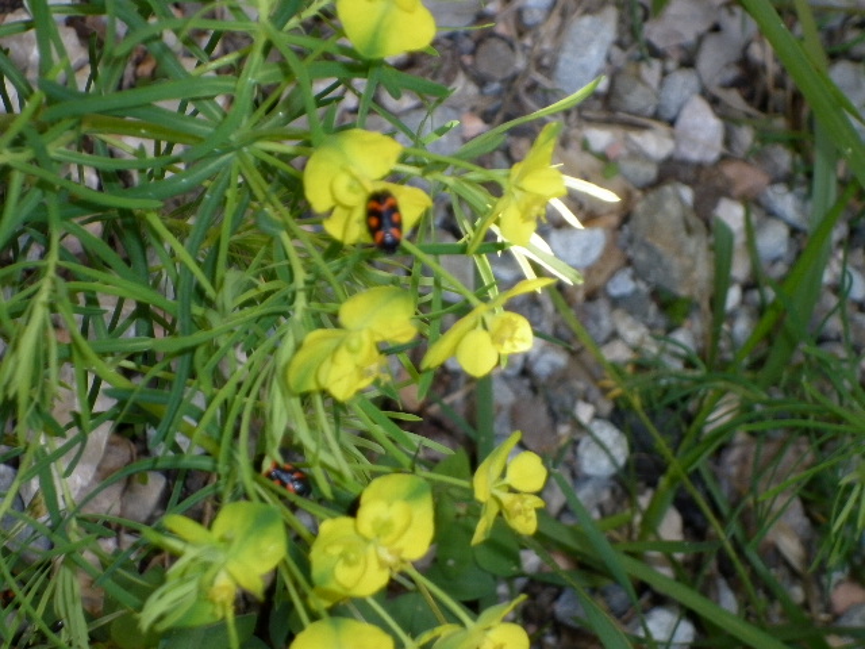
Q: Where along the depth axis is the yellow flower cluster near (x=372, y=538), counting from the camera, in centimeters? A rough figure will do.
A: 20cm
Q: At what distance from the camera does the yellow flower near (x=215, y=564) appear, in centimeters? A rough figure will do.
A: 20cm
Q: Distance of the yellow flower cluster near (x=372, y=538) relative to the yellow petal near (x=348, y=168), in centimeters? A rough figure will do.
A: 5cm
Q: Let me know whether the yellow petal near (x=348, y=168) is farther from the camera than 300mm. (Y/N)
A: N
